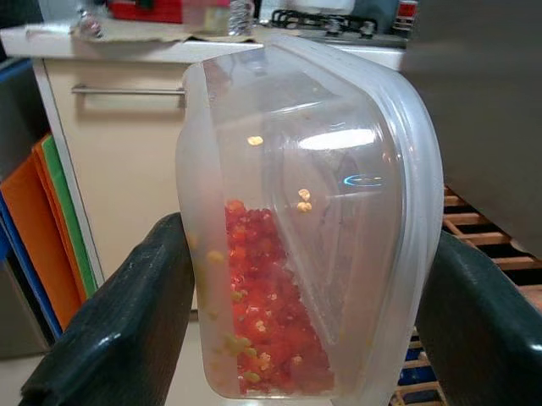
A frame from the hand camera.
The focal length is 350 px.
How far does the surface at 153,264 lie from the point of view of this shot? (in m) 0.070 metres.
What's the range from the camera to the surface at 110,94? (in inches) 25.5 inches.
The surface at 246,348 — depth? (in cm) 9.7 centimetres.
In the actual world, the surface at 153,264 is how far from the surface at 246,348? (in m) 0.043 metres.
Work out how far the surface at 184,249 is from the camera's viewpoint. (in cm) 8.3 centimetres.
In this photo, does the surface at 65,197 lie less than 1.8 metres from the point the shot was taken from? Yep.
